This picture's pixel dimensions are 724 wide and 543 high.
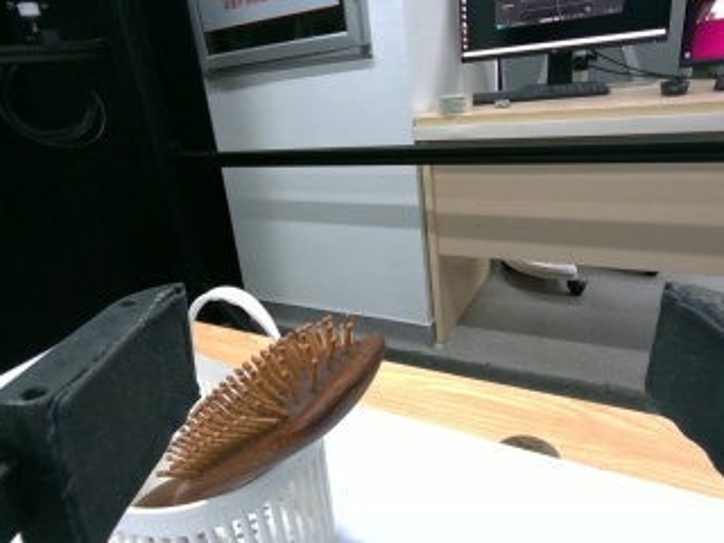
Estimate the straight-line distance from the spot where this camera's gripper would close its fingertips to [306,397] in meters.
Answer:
0.10

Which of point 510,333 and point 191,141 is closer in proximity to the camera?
point 191,141

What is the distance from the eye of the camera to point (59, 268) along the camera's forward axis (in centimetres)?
141.6

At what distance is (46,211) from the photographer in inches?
53.87

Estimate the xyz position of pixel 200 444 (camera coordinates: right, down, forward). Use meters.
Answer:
(-0.071, 0.076, 0.218)

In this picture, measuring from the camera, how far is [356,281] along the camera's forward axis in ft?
5.54

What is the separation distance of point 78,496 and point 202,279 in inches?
64.75

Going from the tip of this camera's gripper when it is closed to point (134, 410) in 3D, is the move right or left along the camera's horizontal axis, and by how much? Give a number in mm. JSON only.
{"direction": "left", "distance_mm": 47}

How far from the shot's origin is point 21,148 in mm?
1301

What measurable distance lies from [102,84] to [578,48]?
140.3 centimetres

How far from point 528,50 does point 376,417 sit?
146.9 cm

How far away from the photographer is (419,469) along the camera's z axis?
354 mm

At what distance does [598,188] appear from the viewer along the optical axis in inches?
47.91

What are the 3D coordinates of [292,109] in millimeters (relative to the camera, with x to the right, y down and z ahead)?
(-211, -501, 1526)

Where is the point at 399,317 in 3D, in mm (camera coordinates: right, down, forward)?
(129, 157, 1670)

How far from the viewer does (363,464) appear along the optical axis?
0.37 m

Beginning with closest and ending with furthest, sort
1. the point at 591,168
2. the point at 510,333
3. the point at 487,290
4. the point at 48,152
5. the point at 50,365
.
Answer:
the point at 50,365 < the point at 591,168 < the point at 48,152 < the point at 510,333 < the point at 487,290

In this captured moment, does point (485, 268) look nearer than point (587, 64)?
No

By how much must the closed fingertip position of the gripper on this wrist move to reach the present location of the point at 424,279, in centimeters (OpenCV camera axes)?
(18.9, 1.9, 145.2)

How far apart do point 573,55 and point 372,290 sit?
100.7 cm

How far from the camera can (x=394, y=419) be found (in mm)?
407

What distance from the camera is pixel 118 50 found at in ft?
4.46

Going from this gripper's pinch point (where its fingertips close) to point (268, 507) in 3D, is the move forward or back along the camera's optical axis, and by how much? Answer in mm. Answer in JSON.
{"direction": "forward", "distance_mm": 132}

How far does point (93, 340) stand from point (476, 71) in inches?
76.36

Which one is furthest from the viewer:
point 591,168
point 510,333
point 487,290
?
point 487,290

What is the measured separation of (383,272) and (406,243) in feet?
0.46

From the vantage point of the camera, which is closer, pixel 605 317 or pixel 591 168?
pixel 591 168
